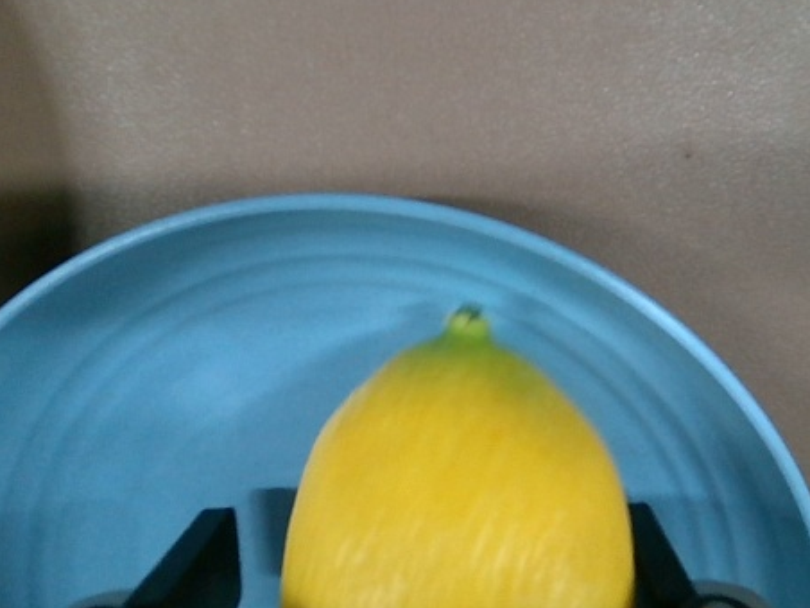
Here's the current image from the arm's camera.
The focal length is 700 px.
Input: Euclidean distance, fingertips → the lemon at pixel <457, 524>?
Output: 2.9 in
